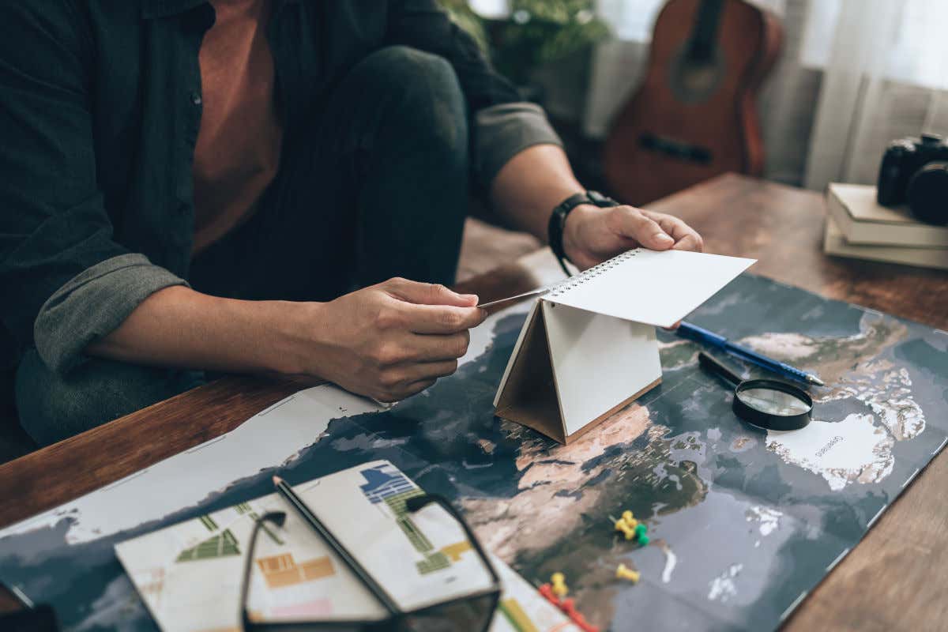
For this image, determine the depth of the blank white calendar page @ (x=650, y=284). I need it in millimeters. Format: JSON
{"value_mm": 844}
What's the camera depth reading for the blue ballpoint pen? I need it in millimeters. Format: JSON
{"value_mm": 942}
Which one is deeper in the image, the dark trousers or the rolled-up sleeve @ (x=95, y=307)? Format: JSON
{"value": "dark trousers"}
Which of the black pencil or the point at (x=126, y=396) is the shorter distance from the camera? Format: JSON
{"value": "black pencil"}
Kindly provide the distance between the point at (x=28, y=286) and the black pencil @ (x=336, y=546). I need it in millimeters. Format: JSON
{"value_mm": 363}
I want to know how far the blue ballpoint pen @ (x=744, y=352) is from the rolled-up sleeve @ (x=95, y=307). I need it in millimeters. Format: JSON
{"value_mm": 530}
